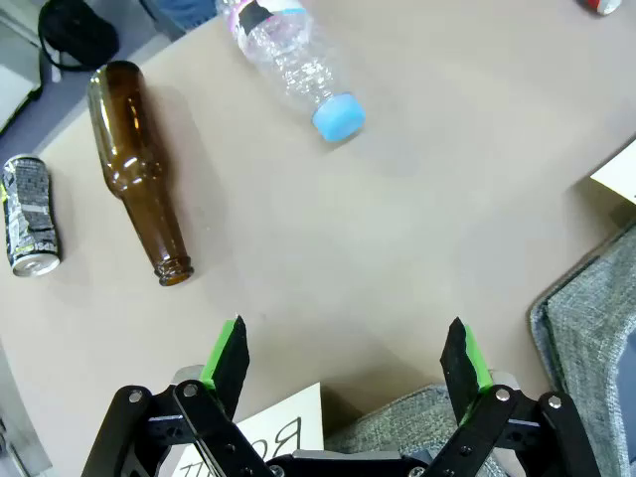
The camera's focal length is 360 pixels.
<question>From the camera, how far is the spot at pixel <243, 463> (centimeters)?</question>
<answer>7cm</answer>
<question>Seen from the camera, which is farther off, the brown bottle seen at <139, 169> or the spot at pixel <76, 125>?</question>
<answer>the spot at pixel <76, 125></answer>
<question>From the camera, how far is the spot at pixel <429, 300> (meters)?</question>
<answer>0.23m</answer>
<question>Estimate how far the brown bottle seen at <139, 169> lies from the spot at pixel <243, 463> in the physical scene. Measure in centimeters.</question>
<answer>22cm</answer>
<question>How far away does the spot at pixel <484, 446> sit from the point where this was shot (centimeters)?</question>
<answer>7cm</answer>
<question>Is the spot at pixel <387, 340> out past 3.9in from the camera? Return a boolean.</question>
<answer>true</answer>
